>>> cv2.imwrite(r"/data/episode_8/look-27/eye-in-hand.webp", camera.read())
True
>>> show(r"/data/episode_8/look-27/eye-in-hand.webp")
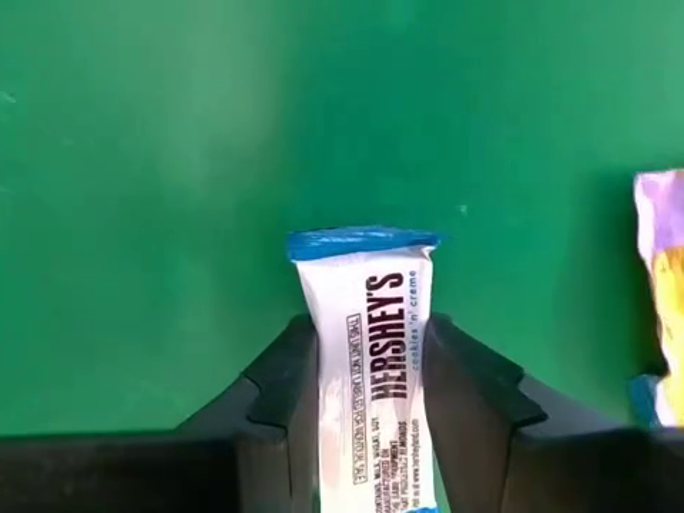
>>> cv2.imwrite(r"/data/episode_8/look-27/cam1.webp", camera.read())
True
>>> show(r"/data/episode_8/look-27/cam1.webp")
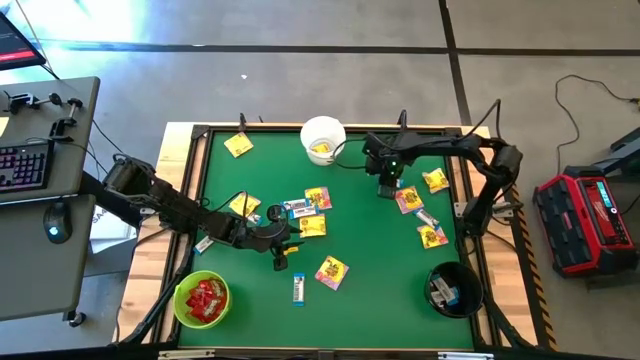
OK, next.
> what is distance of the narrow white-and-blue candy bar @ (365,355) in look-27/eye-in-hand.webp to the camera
9.8 centimetres
